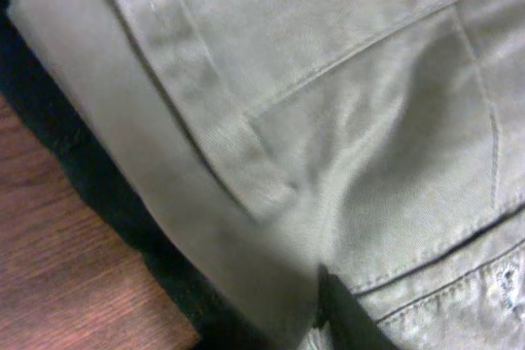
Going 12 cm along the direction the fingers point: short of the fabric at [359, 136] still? no
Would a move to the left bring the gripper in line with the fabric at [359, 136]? no
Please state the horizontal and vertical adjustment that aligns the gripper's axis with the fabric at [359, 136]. 2.6 cm right, 3.2 cm up
